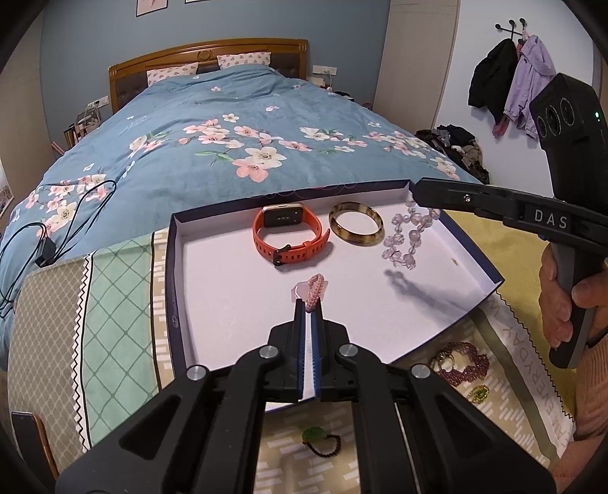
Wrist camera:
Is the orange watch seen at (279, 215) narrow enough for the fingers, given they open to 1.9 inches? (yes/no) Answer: No
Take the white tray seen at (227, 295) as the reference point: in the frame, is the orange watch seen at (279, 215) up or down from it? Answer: Up
